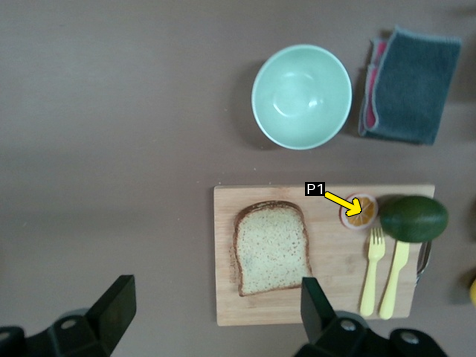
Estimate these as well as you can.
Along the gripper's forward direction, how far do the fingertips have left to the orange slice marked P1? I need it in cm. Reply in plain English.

Roughly 25.8 centimetres.

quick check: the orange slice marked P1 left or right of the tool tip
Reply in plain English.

Going by the photo, right.

